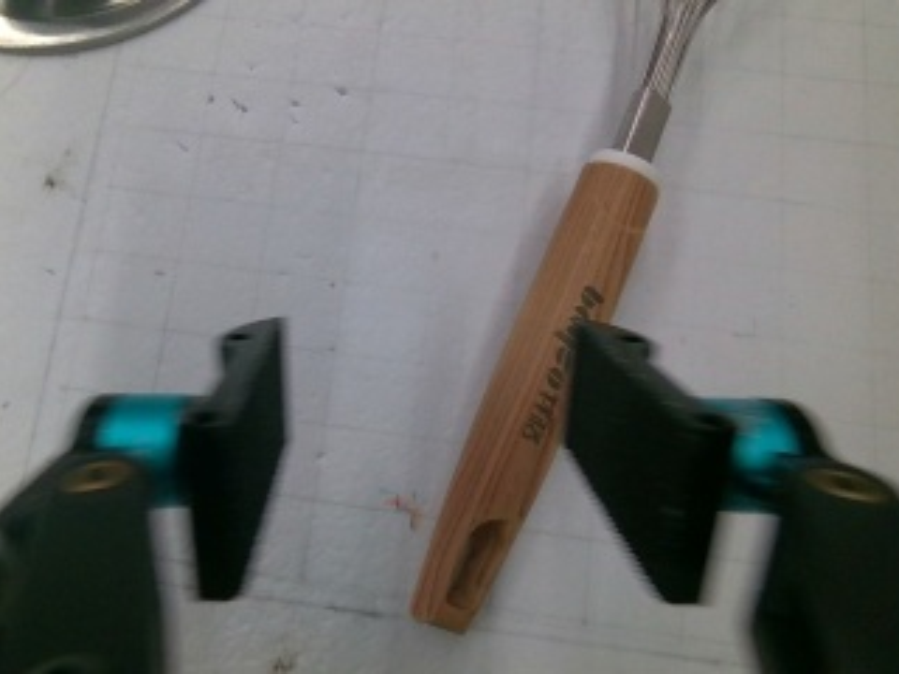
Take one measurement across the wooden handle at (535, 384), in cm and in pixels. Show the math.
True size ≈ 12.3 cm
Edge pixels: (438, 624), (628, 156)
Apparent size = √((628 - 438)² + (624 - 156)²) = 505 px
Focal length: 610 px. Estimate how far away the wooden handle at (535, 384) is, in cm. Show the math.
Depth = focal length · true size / apparent size = 610 · 12.3 / 505 = 14.9 cm
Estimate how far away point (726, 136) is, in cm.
17.4
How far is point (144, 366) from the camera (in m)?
0.167
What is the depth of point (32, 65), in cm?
18.4
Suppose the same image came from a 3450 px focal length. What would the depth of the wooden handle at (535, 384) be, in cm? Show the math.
Depth = focal length · true size / apparent size = 3450 · 12.3 / 505 = 84.0 cm
